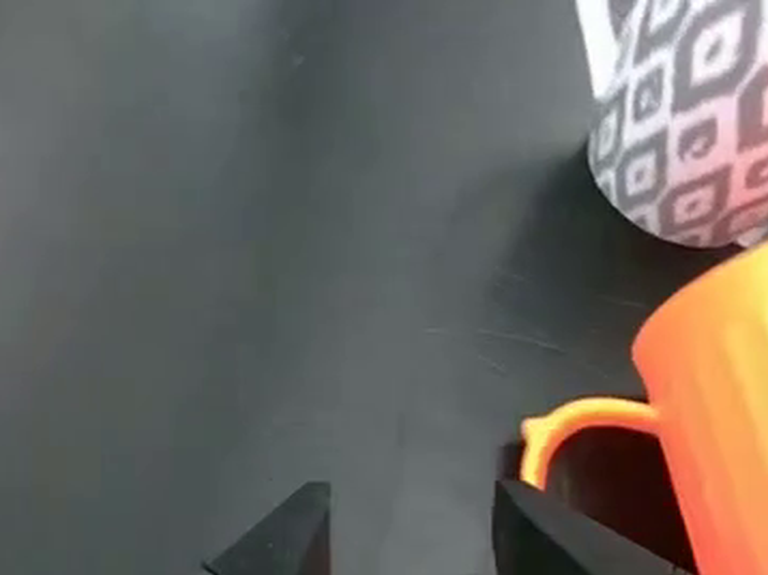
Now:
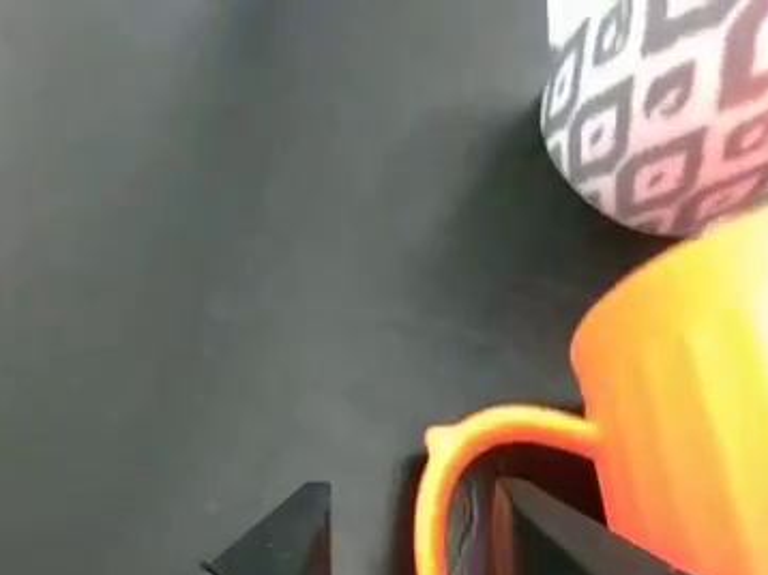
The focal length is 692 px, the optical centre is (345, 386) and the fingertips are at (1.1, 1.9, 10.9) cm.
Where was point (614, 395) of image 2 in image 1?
[675, 389]
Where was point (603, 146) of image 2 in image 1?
[646, 182]
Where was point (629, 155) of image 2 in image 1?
[668, 188]
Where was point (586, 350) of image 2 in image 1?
[646, 350]
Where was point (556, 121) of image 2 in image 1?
[604, 163]
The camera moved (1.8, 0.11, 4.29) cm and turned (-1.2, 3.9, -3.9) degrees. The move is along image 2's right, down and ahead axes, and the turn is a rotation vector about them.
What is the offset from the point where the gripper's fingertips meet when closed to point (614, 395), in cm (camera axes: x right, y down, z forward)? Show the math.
Same point in image 1: (675, 389)
Lens distortion: small
With the camera's turn undone = (675, 389) rotated by (1.2, -3.9, 3.9) degrees = (618, 395)
Disparity in x = 618 - 614 = 4 px, too small to triangulate
Depth by eye: about 11.9 cm
Right of the camera = (x - centre x) * depth / focal length = (614 - 345) * 11.9 / 692 = 4.6 cm
Down from the camera = (y - centre y) * depth / focal length = (395 - 386) * 11.9 / 692 = 0.2 cm
From the fingertips = (right, down, depth) - fingertips = (4.6, 0.2, 11.9) - (1.1, 1.9, 10.9) = (3.5, -1.7, 1.0) cm
Between the fingers? no
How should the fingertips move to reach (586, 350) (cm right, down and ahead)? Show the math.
Same point in image 1: (646, 350)
Lens distortion: small
With the camera's turn undone = (646, 350) rotated by (1.2, -3.9, 3.9) degrees = (594, 355)
Disparity in x = 594 - 586 = 8 px, too small to triangulate
Depth by eye: about 12.7 cm
Right of the camera = (x - centre x) * depth / focal length = (586 - 345) * 12.7 / 692 = 4.4 cm
Down from the camera = (y - centre y) * depth / focal length = (350 - 386) * 12.7 / 692 = -0.7 cm
From the fingertips = (right, down, depth) - fingertips = (4.4, -0.7, 12.7) - (1.1, 1.9, 10.9) = (3.3, -2.6, 1.8) cm
Between the fingers? no
